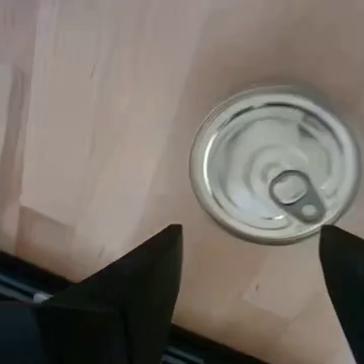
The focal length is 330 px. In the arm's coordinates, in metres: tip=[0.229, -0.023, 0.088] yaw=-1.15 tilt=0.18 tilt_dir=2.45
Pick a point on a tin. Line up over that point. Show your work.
Tin: at (278, 163)
Going straight down, the gripper lands at: (253, 173)
Gap right in the picture: about 0.011 m
Gap up in the picture: about 0.006 m
Picture right, in the arm's axes = (cos(yaw), sin(yaw)) = (cos(-1.15), sin(-1.15)) = (0.408, -0.913)
Picture up, in the arm's axes = (-sin(yaw), cos(yaw)) = (0.913, 0.408)
Move = gap right * picture right + gap up * picture up = 0.011 * (0.408, -0.913) + 0.006 * (0.913, 0.408) = (0.010, -0.008) m
New position = tip + move = (0.229, -0.023) + (0.010, -0.008) = (0.239, -0.031) m
Distance to move = sqrt(0.010^2 + (-0.008)^2) = 0.013 m
Lined up already (within 0.02 m)? 0.013 < 0.02, so yes
